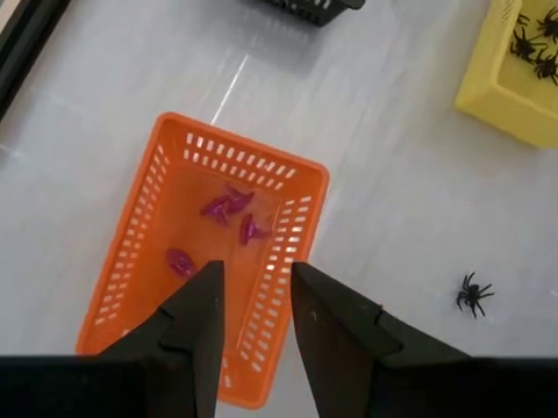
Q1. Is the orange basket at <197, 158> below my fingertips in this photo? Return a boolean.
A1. False.

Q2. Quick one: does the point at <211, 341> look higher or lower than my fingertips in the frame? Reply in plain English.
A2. The point at <211, 341> is lower in the frame.

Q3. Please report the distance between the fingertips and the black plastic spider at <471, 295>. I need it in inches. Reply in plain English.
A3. The distance from the fingertips to the black plastic spider at <471, 295> is 10.7 in.

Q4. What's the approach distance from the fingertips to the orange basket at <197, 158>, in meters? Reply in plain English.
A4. Ignoring sideways offset, the orange basket at <197, 158> is ahead of the fingertips along the gripper's pointing direction by 0.170 m.

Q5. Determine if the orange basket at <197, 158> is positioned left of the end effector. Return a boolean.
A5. true

